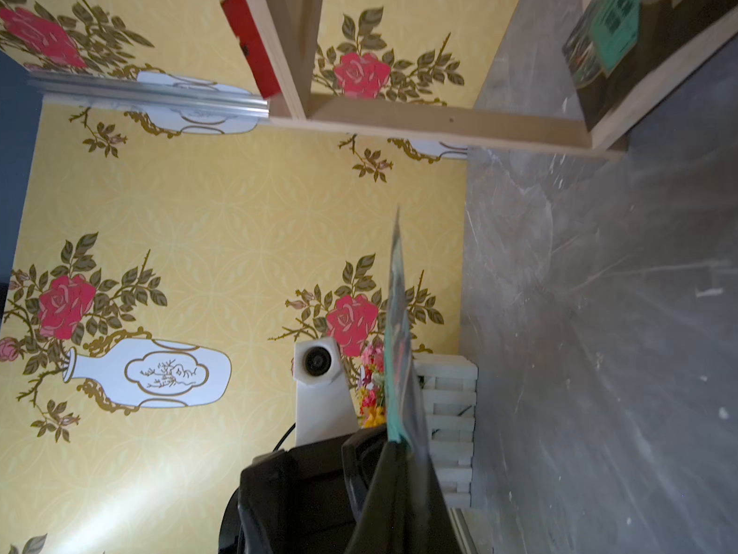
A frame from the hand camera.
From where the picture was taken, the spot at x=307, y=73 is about 19.3 centimeters away.
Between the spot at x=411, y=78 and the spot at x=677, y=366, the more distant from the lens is the spot at x=411, y=78.
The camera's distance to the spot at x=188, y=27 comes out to 57.3 centimeters.
